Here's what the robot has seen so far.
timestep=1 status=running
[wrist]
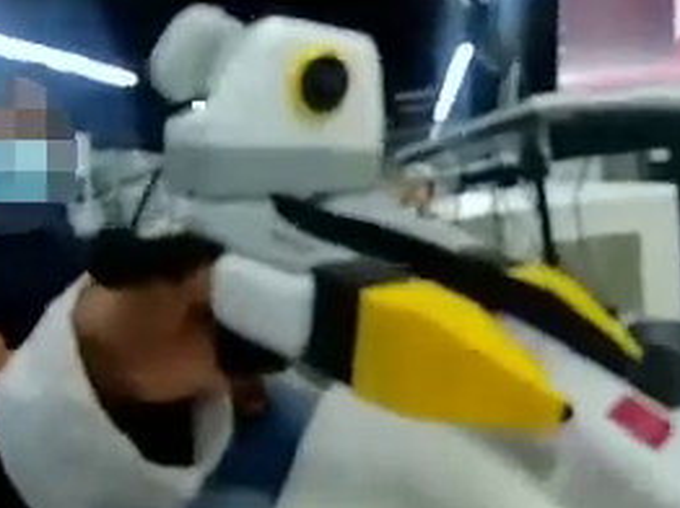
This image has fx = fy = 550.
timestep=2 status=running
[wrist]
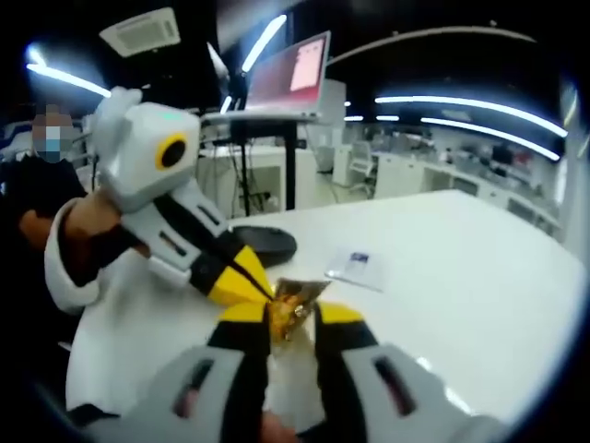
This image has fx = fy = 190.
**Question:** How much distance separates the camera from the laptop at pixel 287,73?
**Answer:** about 418 millimeters

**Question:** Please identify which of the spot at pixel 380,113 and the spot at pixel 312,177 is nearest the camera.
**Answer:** the spot at pixel 312,177

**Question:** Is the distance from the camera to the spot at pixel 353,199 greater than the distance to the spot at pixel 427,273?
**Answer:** yes

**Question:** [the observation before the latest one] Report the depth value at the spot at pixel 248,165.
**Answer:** about 188 millimeters

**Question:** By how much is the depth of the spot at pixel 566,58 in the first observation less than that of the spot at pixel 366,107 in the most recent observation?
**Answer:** 3607 millimeters

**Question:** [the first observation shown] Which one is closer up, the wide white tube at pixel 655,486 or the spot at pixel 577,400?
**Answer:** the wide white tube at pixel 655,486

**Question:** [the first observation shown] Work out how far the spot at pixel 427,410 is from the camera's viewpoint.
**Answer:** about 120 millimeters

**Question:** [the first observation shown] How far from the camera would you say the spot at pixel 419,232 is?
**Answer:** about 193 millimeters

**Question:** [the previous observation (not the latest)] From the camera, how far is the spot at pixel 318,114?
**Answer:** about 195 millimeters

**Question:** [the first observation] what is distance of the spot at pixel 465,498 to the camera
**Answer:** about 193 millimeters

